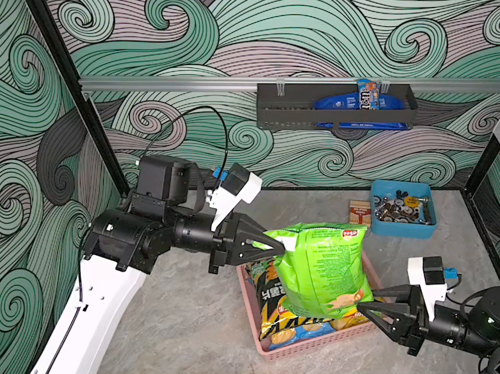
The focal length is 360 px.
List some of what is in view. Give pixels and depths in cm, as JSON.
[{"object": "blue potato chips bag", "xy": [305, 333], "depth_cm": 86.6}, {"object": "blue cookie package", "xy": [342, 101], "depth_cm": 94.7}, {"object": "small blue snack pack", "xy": [368, 91], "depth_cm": 92.6}]
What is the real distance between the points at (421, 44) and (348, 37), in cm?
18.5
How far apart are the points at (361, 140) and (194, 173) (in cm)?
56.5
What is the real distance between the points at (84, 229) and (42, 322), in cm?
28.6
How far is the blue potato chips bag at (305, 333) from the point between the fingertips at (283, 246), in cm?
40.5
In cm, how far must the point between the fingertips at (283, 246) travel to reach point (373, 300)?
17.2
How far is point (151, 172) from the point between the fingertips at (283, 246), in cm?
21.1
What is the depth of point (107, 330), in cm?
42.2
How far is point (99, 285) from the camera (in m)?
0.414
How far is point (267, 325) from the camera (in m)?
0.805
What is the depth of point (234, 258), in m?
0.527
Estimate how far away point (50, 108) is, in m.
0.893
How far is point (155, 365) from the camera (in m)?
0.861
